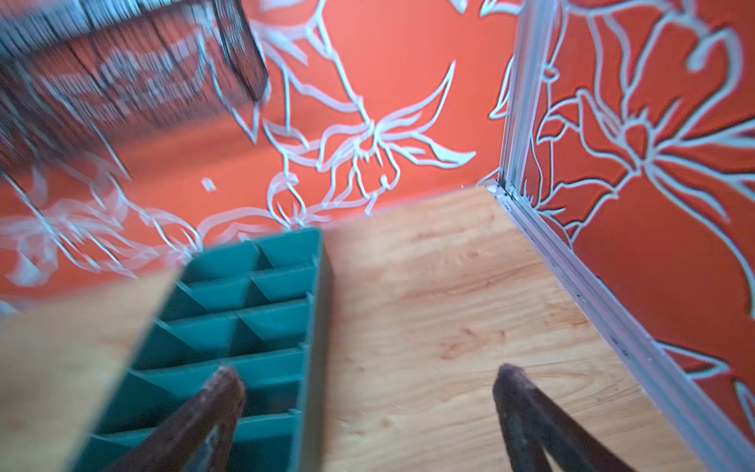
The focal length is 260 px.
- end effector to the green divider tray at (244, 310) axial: 24.6 cm
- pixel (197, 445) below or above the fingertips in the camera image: Below
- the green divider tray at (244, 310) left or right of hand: Left
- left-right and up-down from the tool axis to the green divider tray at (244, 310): Left 18.5 cm; down 19.5 cm
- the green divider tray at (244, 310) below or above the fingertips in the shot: Above
